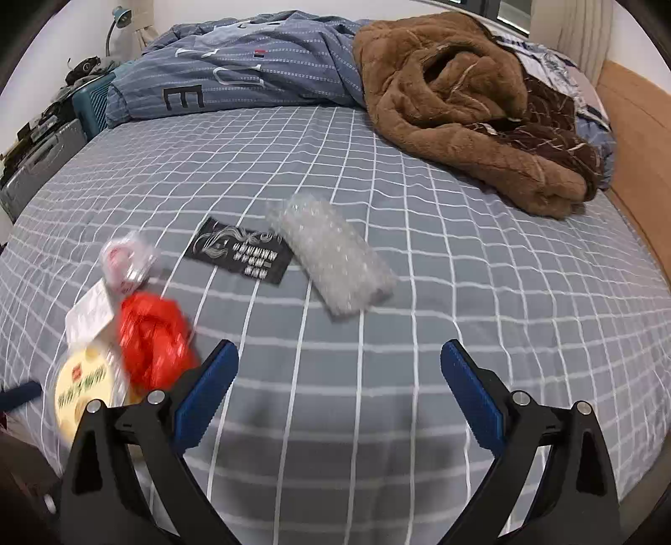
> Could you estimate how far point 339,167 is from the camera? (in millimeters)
390
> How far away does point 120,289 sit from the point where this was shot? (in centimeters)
18.1
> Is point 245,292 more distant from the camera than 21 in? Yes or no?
No
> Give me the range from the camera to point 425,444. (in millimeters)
159
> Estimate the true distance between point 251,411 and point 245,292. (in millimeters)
107
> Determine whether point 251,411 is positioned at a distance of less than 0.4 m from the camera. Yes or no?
Yes
